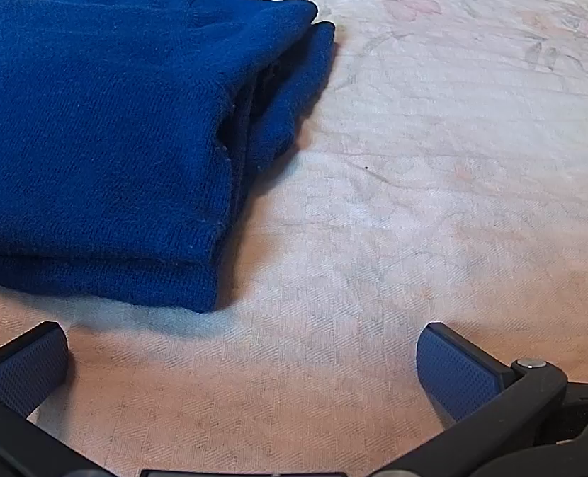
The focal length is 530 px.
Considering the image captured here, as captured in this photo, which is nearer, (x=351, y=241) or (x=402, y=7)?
(x=351, y=241)

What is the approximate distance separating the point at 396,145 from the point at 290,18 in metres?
0.096

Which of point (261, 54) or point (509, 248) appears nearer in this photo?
point (509, 248)

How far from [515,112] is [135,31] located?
196mm

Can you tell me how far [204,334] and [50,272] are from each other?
0.051 meters

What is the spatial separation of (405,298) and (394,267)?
1.3cm

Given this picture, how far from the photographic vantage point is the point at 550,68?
301 millimetres

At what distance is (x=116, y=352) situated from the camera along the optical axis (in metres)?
0.138

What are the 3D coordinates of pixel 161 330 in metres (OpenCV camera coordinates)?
(-0.037, 0.026, 0.144)

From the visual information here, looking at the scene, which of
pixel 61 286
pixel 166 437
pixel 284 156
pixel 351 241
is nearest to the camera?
pixel 166 437

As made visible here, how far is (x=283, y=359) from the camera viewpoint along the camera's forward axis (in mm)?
140

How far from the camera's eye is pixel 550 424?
81 mm

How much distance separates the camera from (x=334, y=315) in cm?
15.1

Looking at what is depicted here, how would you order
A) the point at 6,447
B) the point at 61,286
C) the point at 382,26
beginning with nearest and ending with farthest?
the point at 6,447, the point at 61,286, the point at 382,26

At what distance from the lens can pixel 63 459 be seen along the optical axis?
0.204ft

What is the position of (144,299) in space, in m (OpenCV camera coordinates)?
(-0.042, 0.018, 0.146)

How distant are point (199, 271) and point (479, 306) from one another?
84 millimetres

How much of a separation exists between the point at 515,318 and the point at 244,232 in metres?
0.092

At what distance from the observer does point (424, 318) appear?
15.1 cm

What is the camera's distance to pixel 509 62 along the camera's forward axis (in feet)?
0.984

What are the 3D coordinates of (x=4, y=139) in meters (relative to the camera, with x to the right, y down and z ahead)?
(-0.101, -0.034, 0.162)

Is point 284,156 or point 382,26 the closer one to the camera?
point 284,156

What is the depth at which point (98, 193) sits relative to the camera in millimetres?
149
